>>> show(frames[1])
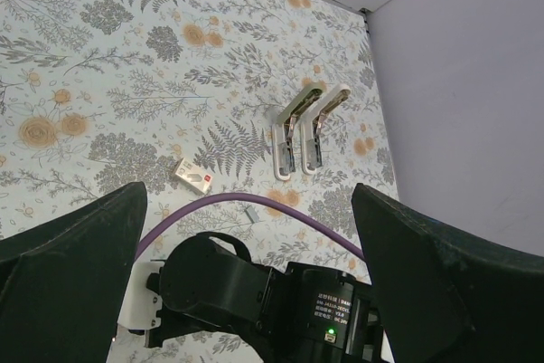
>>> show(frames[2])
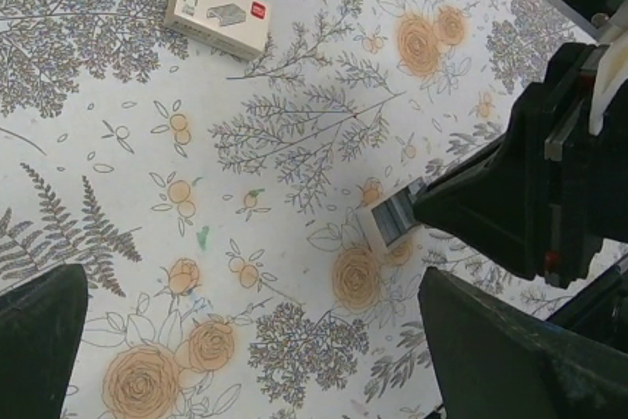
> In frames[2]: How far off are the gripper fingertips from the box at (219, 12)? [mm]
198 mm
